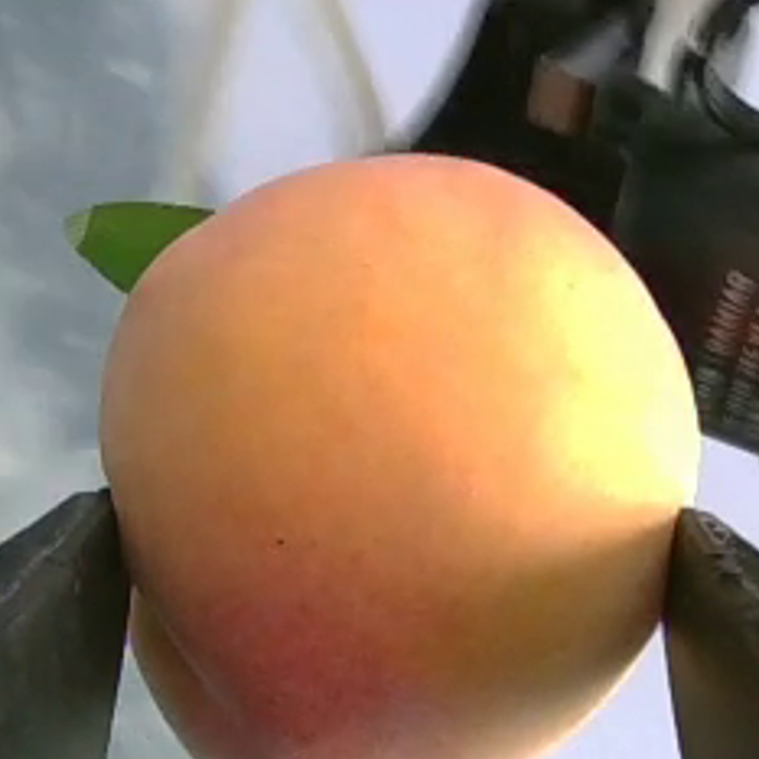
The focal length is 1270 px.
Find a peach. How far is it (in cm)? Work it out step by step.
Position in the image: (395, 405)
Endpoints: (120, 529), (699, 433)
Apparent span = sqrt((699 - 120)**2 + (529 - 433)**2) = 587 px
Physical span ~ 6.3 cm
Distance = focal length * physical span / apparent span = 1270 * 6.3 / 587 = 13.6 cm
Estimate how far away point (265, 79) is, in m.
0.74
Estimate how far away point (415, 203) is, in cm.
13.7
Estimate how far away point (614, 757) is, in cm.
85.6
